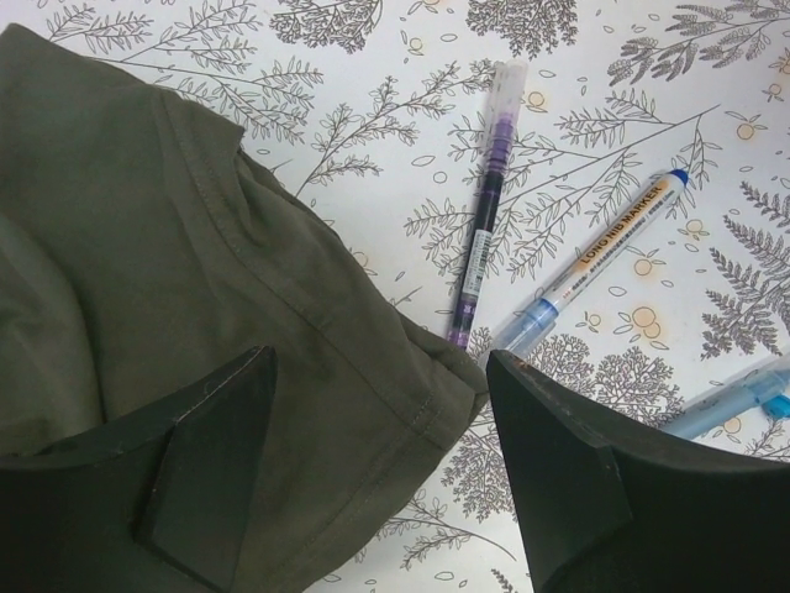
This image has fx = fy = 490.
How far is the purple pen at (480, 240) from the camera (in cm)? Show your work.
Physical size ≈ 13.8 cm
Edge pixels: (462, 347), (512, 61)
Size in the image = sqrt((512 - 462)^2 + (347 - 61)^2) = 290 px
Distance = focal length * physical size / size in the image = 490 * 13.8 / 290 = 23.3 cm
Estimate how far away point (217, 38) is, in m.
0.230
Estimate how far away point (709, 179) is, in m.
0.237
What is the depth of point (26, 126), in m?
0.187
